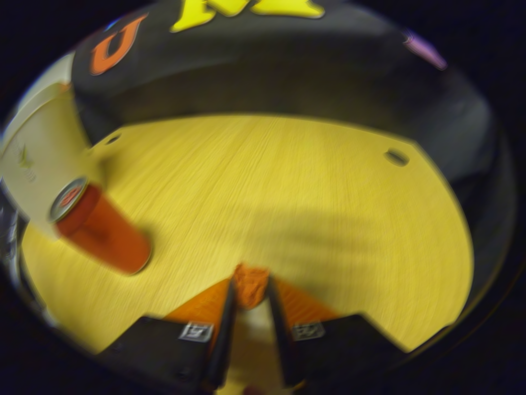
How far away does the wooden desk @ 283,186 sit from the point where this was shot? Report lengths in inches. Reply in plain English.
Approximately 8.7 inches.
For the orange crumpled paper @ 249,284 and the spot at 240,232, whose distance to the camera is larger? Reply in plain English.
The spot at 240,232 is deeper.
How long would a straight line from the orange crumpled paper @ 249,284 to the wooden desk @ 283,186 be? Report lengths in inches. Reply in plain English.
That's roughly 5.5 inches.
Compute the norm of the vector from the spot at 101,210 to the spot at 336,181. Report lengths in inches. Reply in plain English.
roughly 10.4 inches
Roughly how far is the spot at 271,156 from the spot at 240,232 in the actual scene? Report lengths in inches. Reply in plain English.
It's about 6.0 inches.
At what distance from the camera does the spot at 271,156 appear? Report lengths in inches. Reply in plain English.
Maybe 10.6 inches.
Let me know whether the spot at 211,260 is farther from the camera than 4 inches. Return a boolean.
true
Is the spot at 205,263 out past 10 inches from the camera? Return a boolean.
false
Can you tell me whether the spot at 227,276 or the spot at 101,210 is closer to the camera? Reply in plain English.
The spot at 101,210 is nearer.
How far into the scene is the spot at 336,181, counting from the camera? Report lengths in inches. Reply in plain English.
Looks like 9.1 inches.
